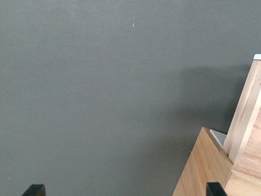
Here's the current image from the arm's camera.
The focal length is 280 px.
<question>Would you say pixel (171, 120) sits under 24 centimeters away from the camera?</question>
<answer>no</answer>
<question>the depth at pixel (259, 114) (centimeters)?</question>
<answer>Pixel (259, 114) has a depth from the camera of 43.5 centimeters.</answer>
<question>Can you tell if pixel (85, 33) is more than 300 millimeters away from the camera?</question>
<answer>yes</answer>
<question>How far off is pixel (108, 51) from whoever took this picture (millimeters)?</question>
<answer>From the viewpoint of this photo, pixel (108, 51) is 555 millimeters away.</answer>
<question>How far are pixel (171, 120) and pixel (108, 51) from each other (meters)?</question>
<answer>distance from pixel (171, 120) to pixel (108, 51) is roughly 0.194 meters</answer>
